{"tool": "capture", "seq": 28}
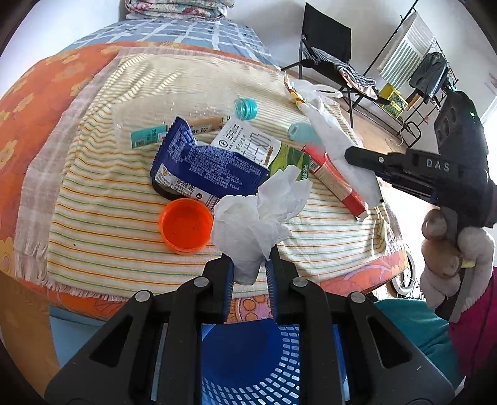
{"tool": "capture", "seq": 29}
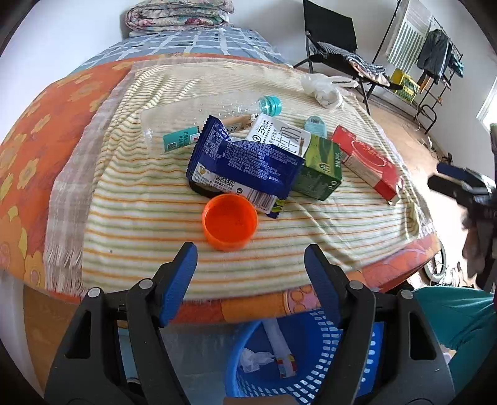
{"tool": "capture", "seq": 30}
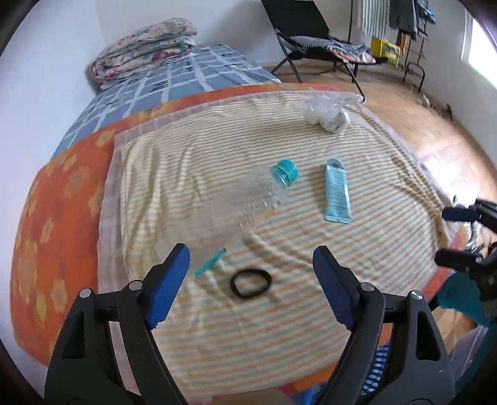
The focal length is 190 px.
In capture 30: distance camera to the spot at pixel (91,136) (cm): 42
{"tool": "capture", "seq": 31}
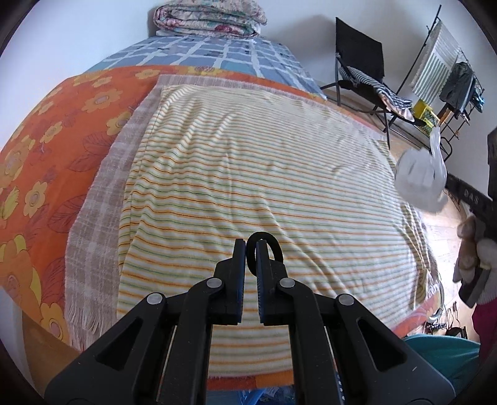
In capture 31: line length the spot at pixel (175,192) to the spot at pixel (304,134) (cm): 26
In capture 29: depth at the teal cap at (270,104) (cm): 24
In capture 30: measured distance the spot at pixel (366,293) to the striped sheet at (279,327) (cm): 14
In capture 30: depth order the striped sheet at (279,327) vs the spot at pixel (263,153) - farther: spot at pixel (263,153)
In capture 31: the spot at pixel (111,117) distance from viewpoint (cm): 27
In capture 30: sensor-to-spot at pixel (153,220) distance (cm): 23
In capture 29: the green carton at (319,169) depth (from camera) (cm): 18
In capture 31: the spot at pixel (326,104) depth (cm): 51
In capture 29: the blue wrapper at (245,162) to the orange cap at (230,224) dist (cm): 6
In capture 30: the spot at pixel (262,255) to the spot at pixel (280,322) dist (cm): 8
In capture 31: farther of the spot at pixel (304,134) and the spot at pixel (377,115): spot at pixel (377,115)
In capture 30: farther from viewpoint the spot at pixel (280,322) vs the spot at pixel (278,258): spot at pixel (278,258)
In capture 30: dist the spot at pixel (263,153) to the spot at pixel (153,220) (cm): 19
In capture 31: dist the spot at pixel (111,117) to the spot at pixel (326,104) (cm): 57
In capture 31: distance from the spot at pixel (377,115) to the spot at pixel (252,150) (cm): 197
